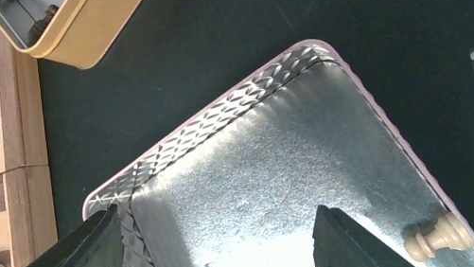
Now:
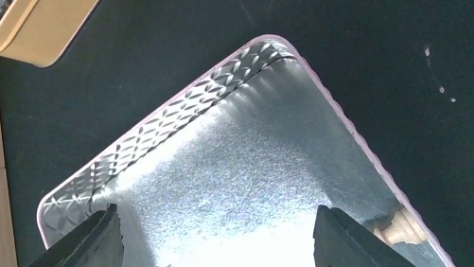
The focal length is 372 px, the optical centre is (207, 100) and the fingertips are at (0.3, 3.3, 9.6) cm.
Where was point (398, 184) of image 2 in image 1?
[444, 189]
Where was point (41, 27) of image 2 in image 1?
[84, 32]
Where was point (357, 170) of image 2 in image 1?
[398, 174]
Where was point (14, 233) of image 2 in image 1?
[57, 228]
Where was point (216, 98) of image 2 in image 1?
[255, 101]
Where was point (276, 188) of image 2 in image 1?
[315, 191]
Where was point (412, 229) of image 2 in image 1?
[458, 235]
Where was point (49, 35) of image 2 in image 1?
[91, 39]
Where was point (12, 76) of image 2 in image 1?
[55, 78]
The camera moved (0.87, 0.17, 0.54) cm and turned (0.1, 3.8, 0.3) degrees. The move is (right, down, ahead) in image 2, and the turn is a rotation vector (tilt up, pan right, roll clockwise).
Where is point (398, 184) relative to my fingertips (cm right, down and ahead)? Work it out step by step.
In image 1: (444, 189)
Lens distortion: small, but there's too little parallax to triangulate reliably
Estimated depth ≈ 18.4 cm
Right of the camera ≈ 9.6 cm
Down from the camera ≈ 4.2 cm
Offset = (right, down, depth) - fingertips = (9.6, 4.2, 18.4) - (0.3, 3.3, 9.6) = (9.3, 0.9, 8.8) cm
If I closed now, would that point be between the fingertips? no
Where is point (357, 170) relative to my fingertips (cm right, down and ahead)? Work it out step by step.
In image 1: (398, 174)
Lens distortion: small, but there's too little parallax to triangulate reliably
Estimated depth ≈ 19.1 cm
Right of the camera = (x - centre x) × depth / focal length = (357 - 207) × 19.1 / 372 = 7.7 cm
Down from the camera = (y - centre y) × depth / focal length = (170 - 100) × 19.1 / 372 = 3.6 cm
Offset = (right, down, depth) - fingertips = (7.7, 3.6, 19.1) - (0.3, 3.3, 9.6) = (7.4, 0.3, 9.5) cm
If I closed now, would that point be between the fingertips? no
